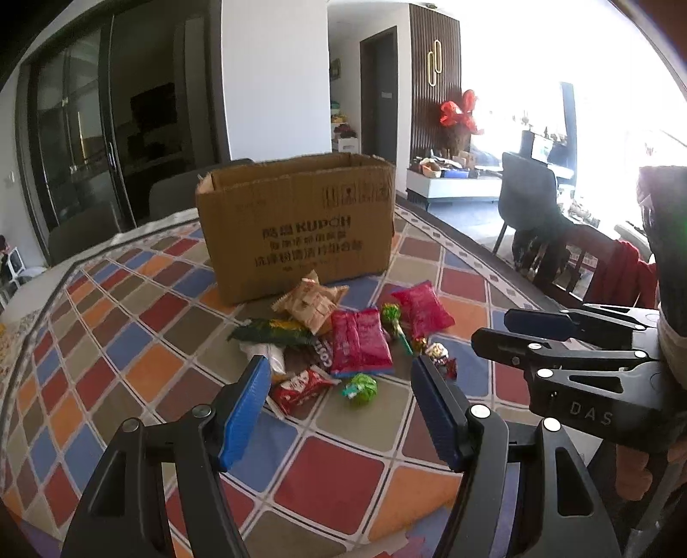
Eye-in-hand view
The camera sees the grey chair at x=528, y=189 at a depth of 1005 mm.
The distance from the red packet at x=301, y=386 to the open cardboard box at x=296, y=223 is 173 mm.
The segment joining the tan packet at x=311, y=301 and the green packet at x=275, y=333 has a length of 50 mm.
The tan packet at x=311, y=301 lies at roughly 271 mm from the camera.
From where the picture was taken, the green packet at x=275, y=333 is about 253 mm away.
